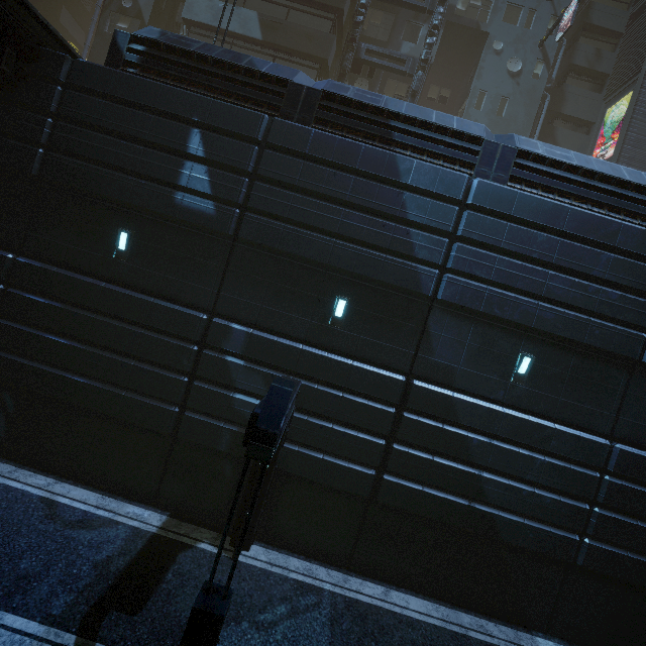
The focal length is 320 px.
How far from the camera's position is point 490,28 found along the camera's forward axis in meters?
21.4

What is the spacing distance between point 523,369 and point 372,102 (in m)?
9.00

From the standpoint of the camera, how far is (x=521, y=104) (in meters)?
21.4

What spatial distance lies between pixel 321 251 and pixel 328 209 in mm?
1215

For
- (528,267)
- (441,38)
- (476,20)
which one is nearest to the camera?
(528,267)

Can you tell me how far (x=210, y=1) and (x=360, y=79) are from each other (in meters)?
9.78

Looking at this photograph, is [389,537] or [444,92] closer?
[389,537]

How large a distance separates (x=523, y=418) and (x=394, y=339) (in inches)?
166

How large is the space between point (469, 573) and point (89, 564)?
9915 millimetres

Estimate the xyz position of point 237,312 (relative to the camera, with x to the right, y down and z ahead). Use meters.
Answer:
(-2.50, -0.31, 9.45)

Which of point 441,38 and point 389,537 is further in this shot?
point 441,38

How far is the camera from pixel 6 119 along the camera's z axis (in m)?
9.34

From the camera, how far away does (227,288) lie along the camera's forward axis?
31.0ft

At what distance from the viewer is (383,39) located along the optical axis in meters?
21.7

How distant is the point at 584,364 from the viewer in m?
9.24

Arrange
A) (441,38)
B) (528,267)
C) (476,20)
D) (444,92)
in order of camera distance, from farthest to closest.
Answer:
(444,92)
(441,38)
(476,20)
(528,267)

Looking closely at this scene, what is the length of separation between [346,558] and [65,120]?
15.3 m

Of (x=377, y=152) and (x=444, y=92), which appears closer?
(x=377, y=152)

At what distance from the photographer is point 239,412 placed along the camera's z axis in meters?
9.27

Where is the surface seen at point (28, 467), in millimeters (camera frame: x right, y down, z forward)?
(-8754, 4309, 9609)

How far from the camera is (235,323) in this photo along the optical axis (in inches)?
374

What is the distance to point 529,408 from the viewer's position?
30.5ft

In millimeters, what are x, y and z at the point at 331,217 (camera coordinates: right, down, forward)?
(243, -2990, 9156)
